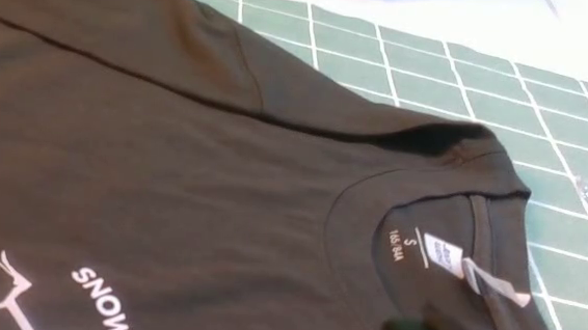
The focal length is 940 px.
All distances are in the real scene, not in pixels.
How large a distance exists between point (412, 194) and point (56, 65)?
0.174 meters

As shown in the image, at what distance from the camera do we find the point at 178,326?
0.326 meters

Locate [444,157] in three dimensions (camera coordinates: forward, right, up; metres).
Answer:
(0.479, 0.072, 0.004)

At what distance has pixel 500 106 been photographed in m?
0.582

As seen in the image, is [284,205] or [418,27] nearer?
[284,205]

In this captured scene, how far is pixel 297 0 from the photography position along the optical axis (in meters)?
0.618

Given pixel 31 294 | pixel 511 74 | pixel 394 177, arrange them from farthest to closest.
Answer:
pixel 511 74 > pixel 394 177 > pixel 31 294

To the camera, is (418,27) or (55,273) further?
(418,27)

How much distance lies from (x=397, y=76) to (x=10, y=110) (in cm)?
25.7

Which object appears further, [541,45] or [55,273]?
[541,45]

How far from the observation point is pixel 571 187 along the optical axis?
20.85 inches

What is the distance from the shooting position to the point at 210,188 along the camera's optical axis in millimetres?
395

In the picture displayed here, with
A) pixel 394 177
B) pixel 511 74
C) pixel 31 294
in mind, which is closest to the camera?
pixel 31 294

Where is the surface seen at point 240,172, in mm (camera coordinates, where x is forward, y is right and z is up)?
(410, -23, -3)

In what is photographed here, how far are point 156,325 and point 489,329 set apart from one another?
0.137 metres

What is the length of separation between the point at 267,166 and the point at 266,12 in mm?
194

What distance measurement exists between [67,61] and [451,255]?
19.5 centimetres

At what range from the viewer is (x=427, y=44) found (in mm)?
626

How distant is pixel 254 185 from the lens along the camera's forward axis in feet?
1.331

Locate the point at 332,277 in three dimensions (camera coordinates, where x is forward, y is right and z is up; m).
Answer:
(0.373, 0.015, -0.044)

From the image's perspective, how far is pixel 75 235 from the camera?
1.134 feet

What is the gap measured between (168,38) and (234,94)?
0.055 metres

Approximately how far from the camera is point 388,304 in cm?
37.1
